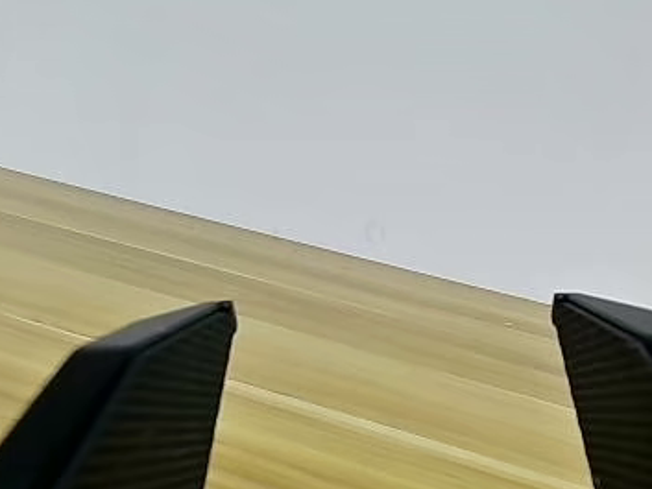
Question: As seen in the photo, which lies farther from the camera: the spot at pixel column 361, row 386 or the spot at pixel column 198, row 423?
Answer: the spot at pixel column 361, row 386

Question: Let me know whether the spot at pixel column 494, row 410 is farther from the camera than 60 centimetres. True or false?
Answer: false

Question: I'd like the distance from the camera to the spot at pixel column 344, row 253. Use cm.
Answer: 65.7 centimetres

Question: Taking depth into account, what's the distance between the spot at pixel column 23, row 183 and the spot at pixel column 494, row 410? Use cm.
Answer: 60.7 centimetres

